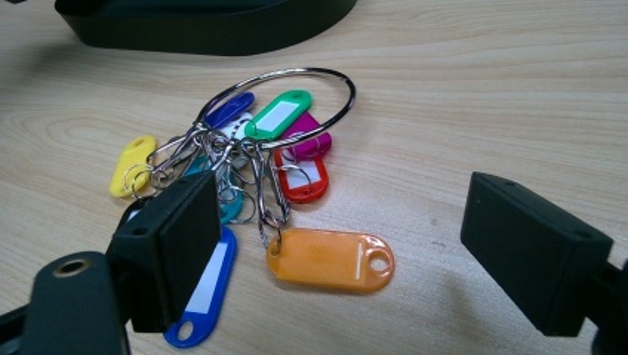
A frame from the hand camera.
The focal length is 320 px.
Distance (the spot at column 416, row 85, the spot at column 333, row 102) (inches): 1.8
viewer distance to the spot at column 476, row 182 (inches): 3.4
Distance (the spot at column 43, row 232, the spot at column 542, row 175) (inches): 9.2
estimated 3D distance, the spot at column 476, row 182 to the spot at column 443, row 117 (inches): 3.2
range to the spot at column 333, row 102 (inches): 7.1
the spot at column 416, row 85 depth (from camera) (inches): 7.0
